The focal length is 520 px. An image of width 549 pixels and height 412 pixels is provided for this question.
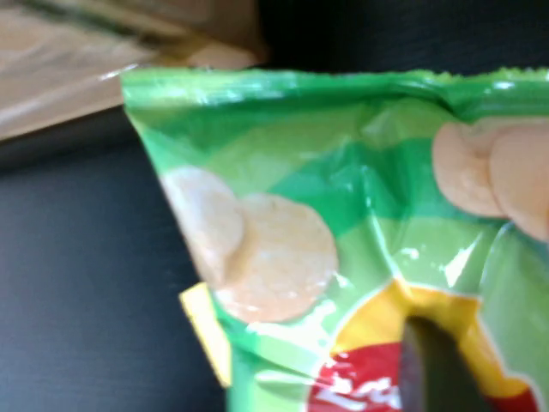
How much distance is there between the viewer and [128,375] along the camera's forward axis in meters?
0.230

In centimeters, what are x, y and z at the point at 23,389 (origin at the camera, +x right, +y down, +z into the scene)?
(-12.4, 8.5, 26.0)

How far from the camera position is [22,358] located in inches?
10.13

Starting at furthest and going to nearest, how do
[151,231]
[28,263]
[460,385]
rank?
[28,263] > [151,231] > [460,385]

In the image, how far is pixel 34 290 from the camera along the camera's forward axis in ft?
0.808

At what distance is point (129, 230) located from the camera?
22.1cm

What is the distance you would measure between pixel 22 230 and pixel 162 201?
0.078 meters

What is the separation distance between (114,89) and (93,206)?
5.0 centimetres

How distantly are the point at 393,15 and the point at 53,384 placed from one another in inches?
8.64

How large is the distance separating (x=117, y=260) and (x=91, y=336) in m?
0.040

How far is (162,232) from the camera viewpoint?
215 millimetres

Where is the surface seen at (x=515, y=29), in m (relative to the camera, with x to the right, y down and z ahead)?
(0.076, -0.059, 0.165)

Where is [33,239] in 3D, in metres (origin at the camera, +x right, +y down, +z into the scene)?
(-0.110, 0.010, 0.242)

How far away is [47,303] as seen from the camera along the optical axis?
0.244 metres

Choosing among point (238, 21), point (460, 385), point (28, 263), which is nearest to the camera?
point (460, 385)

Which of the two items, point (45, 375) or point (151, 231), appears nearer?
point (151, 231)

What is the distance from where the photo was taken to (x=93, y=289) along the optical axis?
0.231 m

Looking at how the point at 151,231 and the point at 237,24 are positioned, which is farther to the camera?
the point at 151,231

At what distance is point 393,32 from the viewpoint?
0.180m

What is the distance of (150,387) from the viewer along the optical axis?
0.224m

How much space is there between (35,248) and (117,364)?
6.6 cm

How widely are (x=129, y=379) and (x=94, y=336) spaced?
0.025 meters

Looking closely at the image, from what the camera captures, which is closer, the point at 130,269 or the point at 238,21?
the point at 238,21
